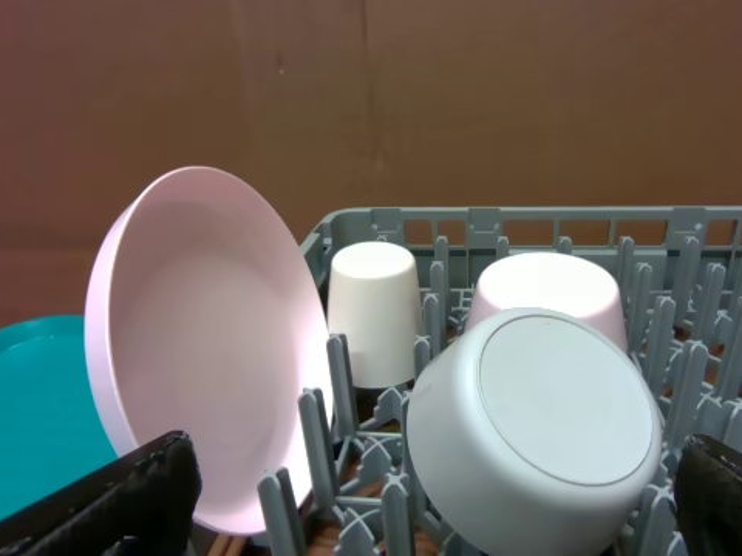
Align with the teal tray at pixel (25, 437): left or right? Left
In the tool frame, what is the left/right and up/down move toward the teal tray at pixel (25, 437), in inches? 11.7 inches left and 7.2 inches down
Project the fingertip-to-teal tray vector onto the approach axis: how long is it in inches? 8.0 inches
